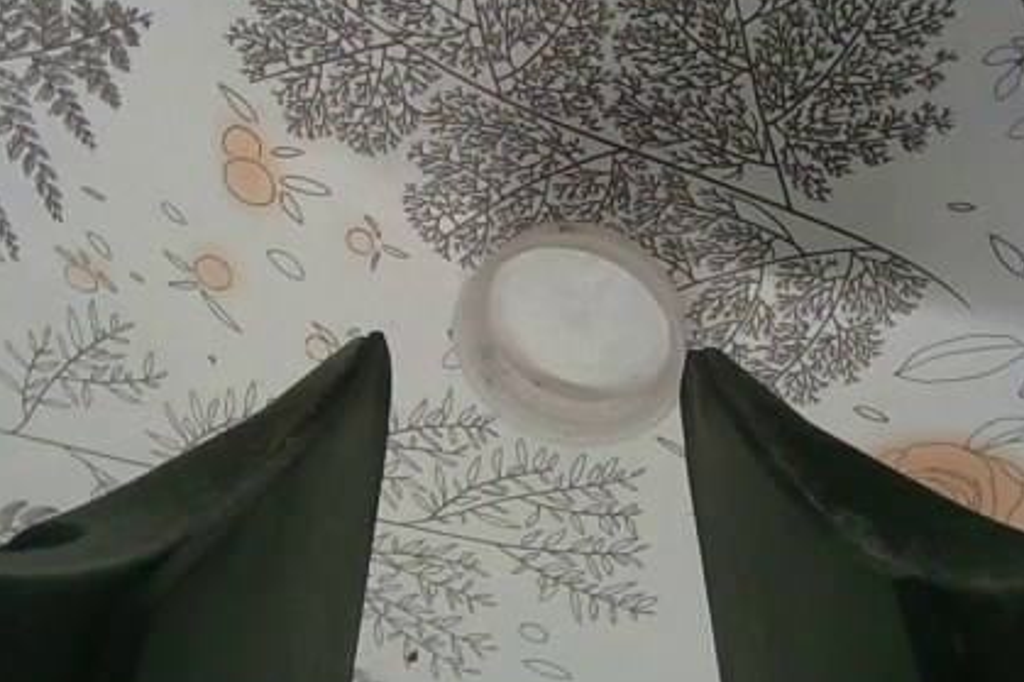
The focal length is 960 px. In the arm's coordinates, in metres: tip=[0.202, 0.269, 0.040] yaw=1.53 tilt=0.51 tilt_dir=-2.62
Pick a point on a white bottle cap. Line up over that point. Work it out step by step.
White bottle cap: pixel (568, 333)
Going straight down, the gripper lands at: (579, 282)
Error right in the image ≈ -0.002 m
Error up in the image ≈ -0.010 m
Image right, in the arm's axes = (cos(yaw), sin(yaw)) = (cos(1.53), sin(1.53)) = (0.041, 0.999)
Image up, in the arm's axes = (-sin(yaw), cos(yaw)) = (-0.999, 0.041)
Move = error right * image right + error up * image up = -0.002 * (0.041, 0.999) + (-0.010) * (-0.999, 0.041) = (0.010, -0.002) m
Goal = tip + move = (0.202, 0.269) + (0.010, -0.002) = (0.212, 0.267) m
Distance to move = sqrt(0.010^2 + (-0.002)^2) = 0.010 m
Already lined up (within 0.02 m)? 0.010 < 0.02, so yes
